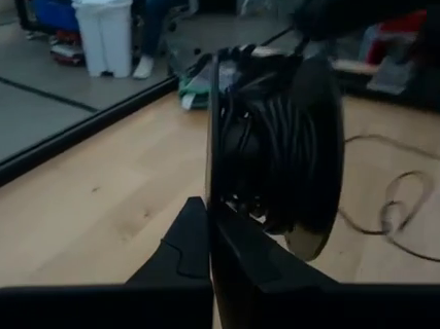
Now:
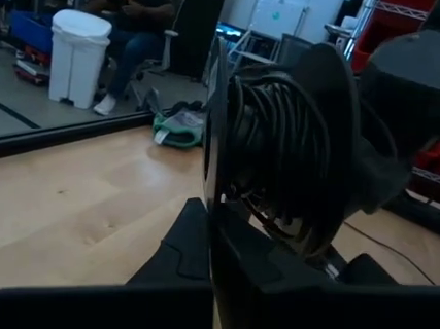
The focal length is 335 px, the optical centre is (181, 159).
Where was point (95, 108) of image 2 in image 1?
[134, 74]
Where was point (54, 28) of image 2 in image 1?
[74, 4]
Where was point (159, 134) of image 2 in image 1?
[185, 99]
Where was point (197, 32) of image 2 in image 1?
out of view
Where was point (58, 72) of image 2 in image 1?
[91, 47]
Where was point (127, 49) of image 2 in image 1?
[148, 4]
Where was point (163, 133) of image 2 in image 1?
[189, 97]
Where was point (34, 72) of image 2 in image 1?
[70, 54]
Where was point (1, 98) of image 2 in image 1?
[48, 87]
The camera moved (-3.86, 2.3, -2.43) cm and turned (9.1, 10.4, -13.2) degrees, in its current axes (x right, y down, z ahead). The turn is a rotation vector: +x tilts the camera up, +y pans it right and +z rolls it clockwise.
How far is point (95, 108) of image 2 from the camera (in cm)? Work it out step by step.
In image 1: (134, 74)
Lens distortion: small
With the camera's turn undone = (134, 74) rotated by (-9.1, -10.4, 13.2) degrees = (88, 111)
Shift in x = 88 - 95 = -7 px, too small to triangulate
Estimated depth ≈ 280.6 cm
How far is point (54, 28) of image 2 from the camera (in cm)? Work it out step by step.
In image 1: (74, 4)
Lens distortion: small
With the camera's turn undone = (74, 4) rotated by (-9.1, -10.4, 13.2) degrees = (46, 30)
Shift in x = 46 - 54 = -8 px, too small to triangulate
Estimated depth ≈ 253.3 cm
